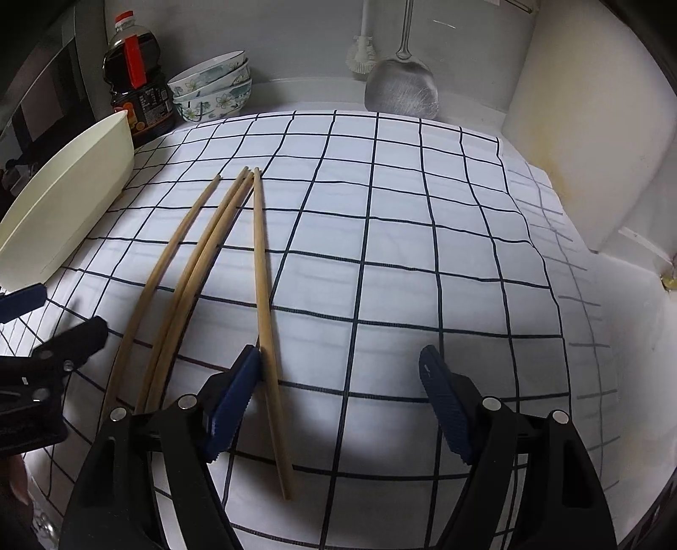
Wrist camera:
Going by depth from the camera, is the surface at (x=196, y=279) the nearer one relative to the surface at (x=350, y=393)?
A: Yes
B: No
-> B
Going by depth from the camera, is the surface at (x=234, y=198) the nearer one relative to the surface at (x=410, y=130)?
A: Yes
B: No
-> A
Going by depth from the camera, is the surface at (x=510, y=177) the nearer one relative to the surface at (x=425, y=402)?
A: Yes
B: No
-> B
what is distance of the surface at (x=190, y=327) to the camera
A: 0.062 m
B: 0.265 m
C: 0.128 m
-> C
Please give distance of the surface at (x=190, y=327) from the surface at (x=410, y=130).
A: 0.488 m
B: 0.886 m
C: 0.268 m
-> C
